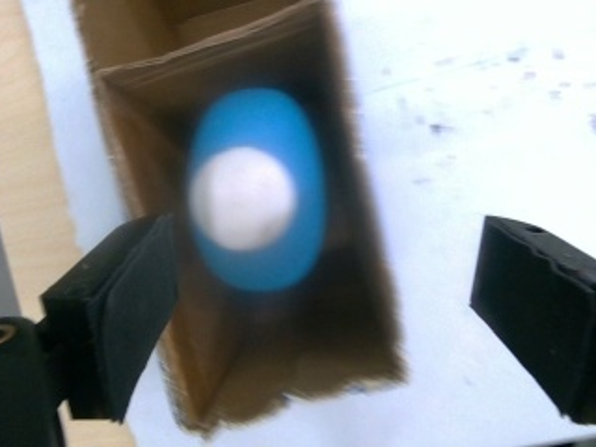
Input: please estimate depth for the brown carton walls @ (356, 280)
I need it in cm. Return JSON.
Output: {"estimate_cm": 30.7}
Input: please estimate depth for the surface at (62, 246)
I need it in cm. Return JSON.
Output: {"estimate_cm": 35.7}
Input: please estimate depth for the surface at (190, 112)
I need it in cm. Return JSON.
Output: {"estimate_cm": 21.9}
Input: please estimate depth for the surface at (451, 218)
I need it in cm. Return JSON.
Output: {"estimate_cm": 31.2}
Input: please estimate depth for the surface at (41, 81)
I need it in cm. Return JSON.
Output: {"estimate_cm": 34.9}
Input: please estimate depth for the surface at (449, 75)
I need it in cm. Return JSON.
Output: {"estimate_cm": 30.9}
